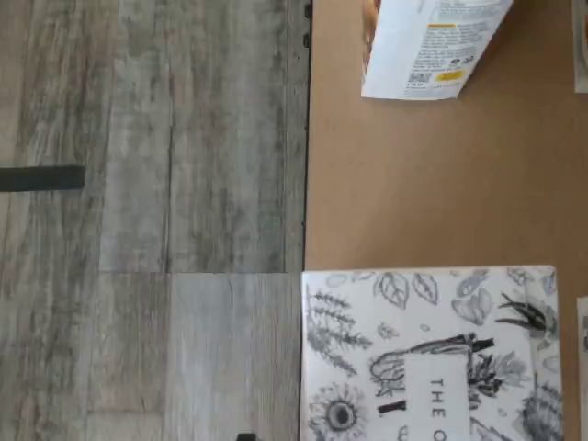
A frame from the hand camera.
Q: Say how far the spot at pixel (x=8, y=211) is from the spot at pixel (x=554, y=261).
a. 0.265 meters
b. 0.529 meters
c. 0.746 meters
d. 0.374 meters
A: d
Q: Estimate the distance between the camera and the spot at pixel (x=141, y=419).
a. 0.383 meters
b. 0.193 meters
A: a
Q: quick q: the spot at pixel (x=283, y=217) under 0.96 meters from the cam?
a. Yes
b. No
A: a
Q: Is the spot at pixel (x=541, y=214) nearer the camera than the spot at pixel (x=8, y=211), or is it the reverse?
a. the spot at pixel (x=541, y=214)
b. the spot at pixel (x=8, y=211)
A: a
